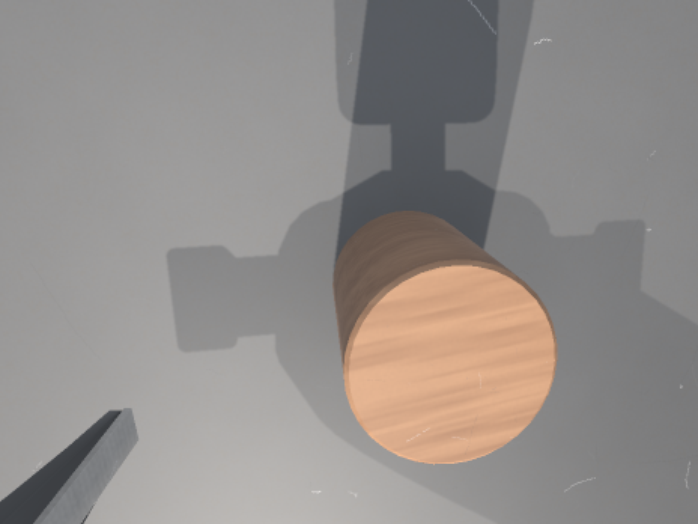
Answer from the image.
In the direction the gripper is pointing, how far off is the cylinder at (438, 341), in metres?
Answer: About 0.021 m.
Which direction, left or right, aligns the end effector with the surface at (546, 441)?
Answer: Right.
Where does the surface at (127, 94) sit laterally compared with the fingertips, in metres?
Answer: 0.078 m left.
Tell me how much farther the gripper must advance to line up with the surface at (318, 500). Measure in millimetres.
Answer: About 65 mm.
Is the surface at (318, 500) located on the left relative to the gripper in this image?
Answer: Yes.
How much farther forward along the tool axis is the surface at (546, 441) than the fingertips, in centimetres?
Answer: About 8.1 cm.
